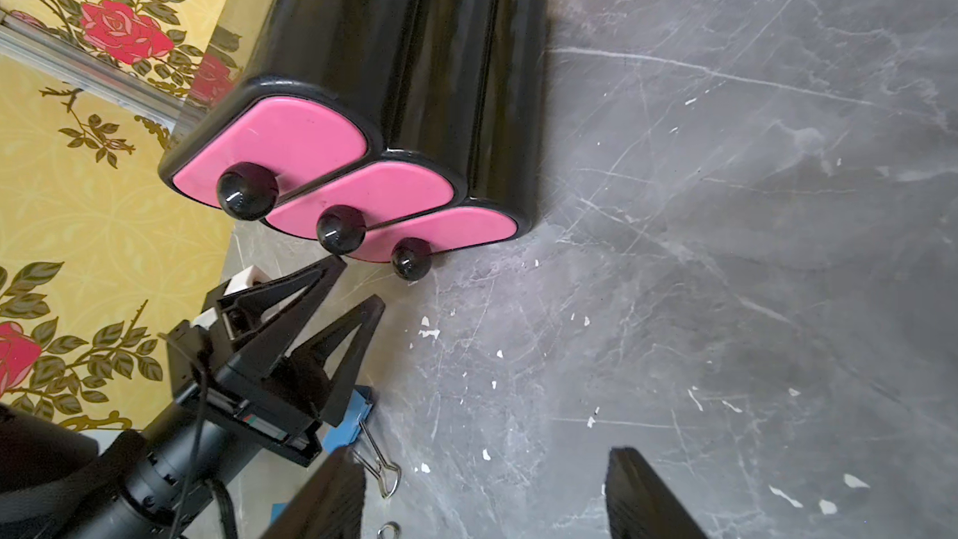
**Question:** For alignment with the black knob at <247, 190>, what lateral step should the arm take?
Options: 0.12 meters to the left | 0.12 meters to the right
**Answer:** 0.12 meters to the left

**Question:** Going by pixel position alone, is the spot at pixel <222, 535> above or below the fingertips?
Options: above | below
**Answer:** below

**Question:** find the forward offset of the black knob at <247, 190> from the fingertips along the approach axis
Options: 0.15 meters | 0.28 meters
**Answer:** 0.15 meters

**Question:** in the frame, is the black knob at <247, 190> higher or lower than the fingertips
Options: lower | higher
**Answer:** higher

